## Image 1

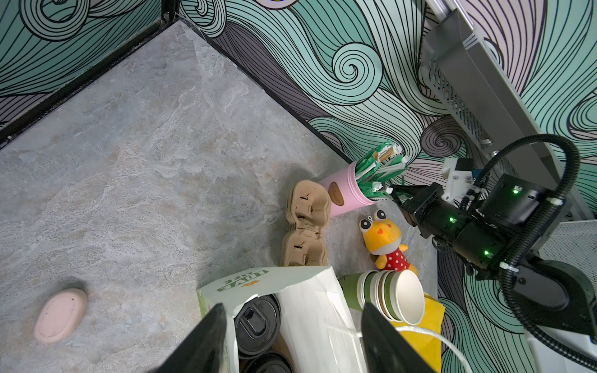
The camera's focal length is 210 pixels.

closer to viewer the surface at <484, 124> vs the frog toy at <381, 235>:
the surface at <484, 124>
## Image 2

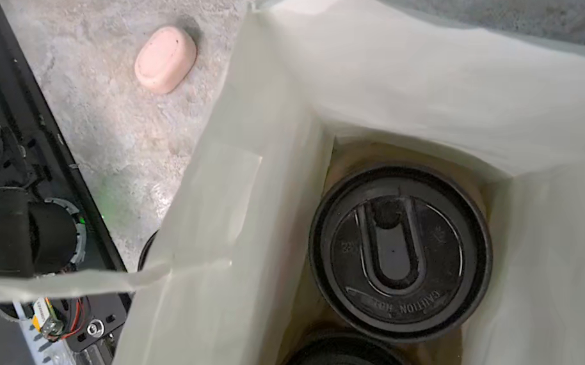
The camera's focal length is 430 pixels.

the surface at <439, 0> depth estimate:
14.2 inches
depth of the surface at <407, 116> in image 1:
22.4 inches
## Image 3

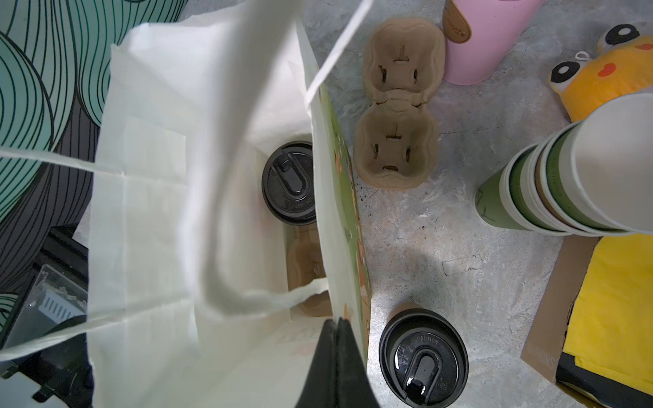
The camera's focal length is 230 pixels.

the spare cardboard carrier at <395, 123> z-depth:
12.8 inches
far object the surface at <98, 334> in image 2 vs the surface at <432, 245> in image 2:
the surface at <98, 334> in image 2
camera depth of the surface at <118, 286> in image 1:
12.9 inches
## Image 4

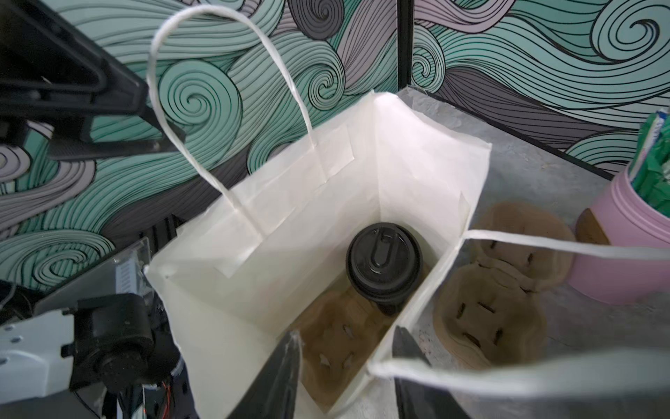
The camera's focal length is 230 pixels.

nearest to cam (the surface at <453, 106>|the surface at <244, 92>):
the surface at <244, 92>
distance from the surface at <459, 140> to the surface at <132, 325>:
15.4 inches
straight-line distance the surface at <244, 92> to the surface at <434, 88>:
19.9 inches
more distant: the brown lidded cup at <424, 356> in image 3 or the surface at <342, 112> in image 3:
the surface at <342, 112> in image 3
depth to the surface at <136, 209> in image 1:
14.4 inches
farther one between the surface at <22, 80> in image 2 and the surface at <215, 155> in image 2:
the surface at <22, 80> in image 2
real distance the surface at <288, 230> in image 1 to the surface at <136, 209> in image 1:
12.0 inches
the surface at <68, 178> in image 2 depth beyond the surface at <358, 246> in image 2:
6.4 inches
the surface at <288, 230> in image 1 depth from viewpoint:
20.1 inches
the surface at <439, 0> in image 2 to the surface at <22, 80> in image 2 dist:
15.7 inches
